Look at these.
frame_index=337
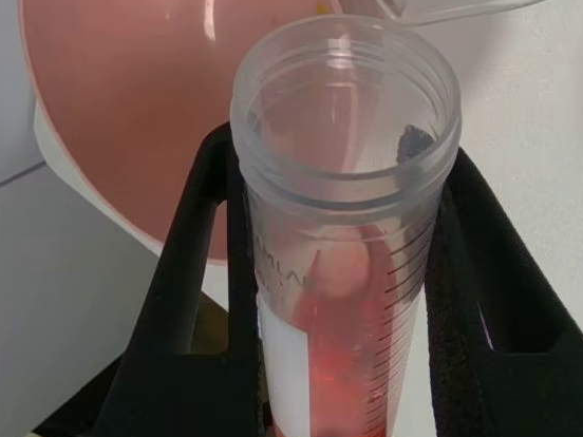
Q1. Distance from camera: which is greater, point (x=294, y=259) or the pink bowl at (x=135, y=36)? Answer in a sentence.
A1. I'd go with the pink bowl at (x=135, y=36).

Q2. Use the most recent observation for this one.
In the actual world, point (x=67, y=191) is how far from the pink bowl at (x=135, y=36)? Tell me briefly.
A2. roughly 23.6 cm

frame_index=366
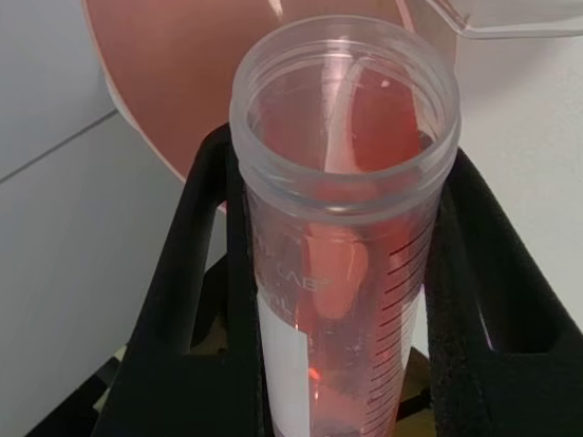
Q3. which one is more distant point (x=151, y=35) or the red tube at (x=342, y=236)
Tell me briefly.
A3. Point (x=151, y=35), I'd say.

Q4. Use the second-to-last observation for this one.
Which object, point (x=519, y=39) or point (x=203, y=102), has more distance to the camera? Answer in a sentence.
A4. Point (x=203, y=102) is the more distant one.

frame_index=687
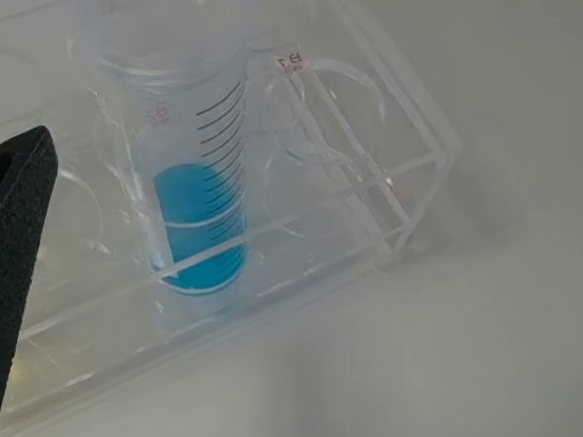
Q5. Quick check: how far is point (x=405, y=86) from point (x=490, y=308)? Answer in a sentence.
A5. I get 9.2 cm.

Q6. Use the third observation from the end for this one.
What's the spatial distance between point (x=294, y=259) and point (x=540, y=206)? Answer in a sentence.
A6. The distance is about 18.5 cm.

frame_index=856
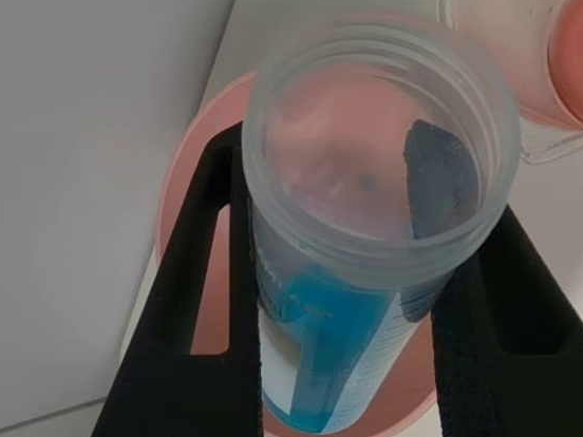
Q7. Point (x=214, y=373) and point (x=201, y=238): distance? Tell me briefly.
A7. Somewhere around 2.8 cm.

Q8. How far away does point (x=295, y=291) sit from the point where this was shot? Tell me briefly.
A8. Roughly 10.0 cm from the viewpoint.

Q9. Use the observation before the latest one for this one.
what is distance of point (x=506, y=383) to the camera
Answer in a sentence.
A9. Point (x=506, y=383) sits about 22.3 cm away.

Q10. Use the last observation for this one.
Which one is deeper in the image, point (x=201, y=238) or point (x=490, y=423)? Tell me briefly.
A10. Point (x=201, y=238), I'd say.

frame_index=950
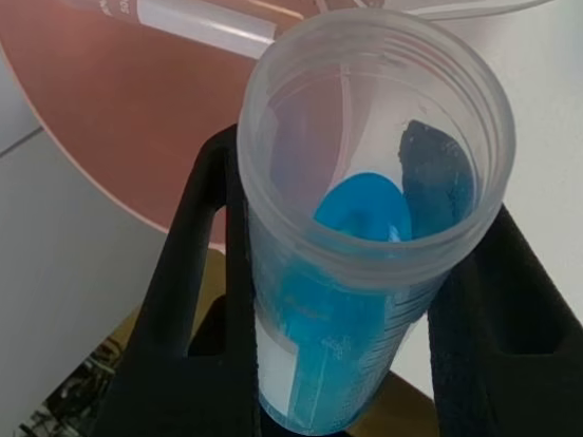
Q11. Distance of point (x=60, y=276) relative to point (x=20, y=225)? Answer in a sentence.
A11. I'd say 10.8 cm.

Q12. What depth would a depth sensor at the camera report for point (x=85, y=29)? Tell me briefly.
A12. About 26.5 cm from the camera.

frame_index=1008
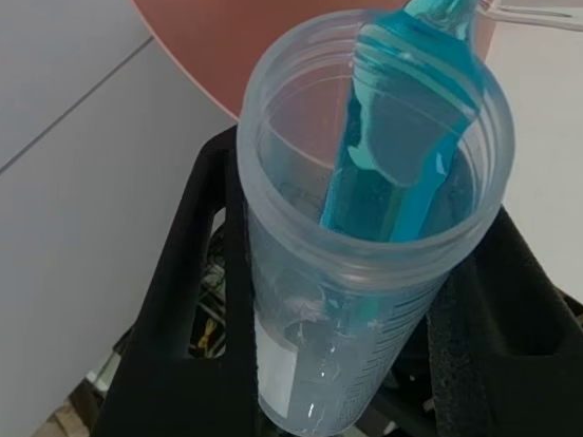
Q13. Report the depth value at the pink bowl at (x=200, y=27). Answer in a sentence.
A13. It's about 27.7 cm away.

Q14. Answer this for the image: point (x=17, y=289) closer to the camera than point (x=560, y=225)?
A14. no

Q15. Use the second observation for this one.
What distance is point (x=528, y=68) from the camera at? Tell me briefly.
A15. Around 25.3 cm.

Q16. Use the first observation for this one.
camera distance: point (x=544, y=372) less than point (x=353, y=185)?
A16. yes

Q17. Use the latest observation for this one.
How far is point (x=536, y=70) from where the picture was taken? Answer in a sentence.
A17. The depth is 27.0 cm.

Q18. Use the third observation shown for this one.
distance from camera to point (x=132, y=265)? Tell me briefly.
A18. Estimated at 22.4 cm.

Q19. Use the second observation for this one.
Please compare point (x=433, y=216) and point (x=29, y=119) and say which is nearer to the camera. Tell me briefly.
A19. Going with point (x=433, y=216).

